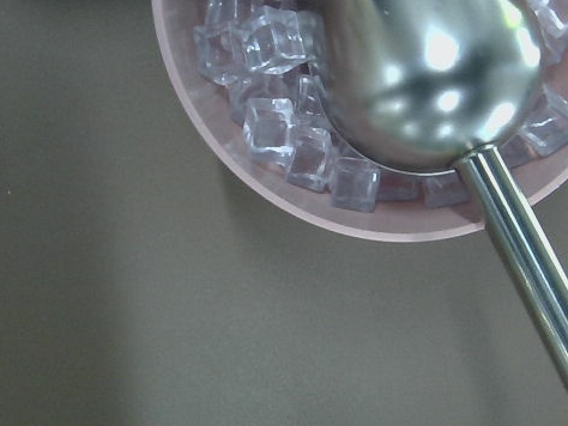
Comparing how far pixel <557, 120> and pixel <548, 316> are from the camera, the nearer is pixel <548, 316>.
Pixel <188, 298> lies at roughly 32 centimetres from the camera.
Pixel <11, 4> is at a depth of 30 centimetres.
